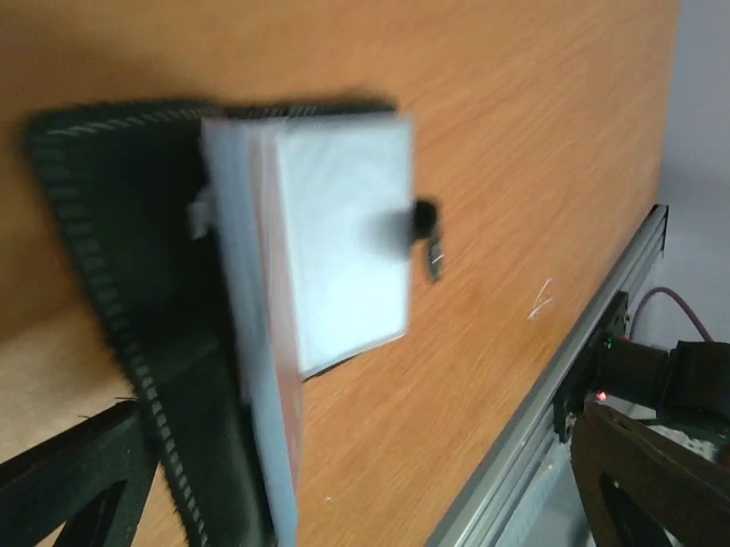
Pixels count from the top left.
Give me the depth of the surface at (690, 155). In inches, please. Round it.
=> About 23 in.
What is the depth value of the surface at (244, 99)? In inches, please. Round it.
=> About 5 in.
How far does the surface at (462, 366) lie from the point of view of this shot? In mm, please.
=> About 279 mm.
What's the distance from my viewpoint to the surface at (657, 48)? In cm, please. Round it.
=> About 45 cm.
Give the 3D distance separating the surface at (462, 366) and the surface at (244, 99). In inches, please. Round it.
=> About 8 in.
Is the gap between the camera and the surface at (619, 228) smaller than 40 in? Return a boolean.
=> True
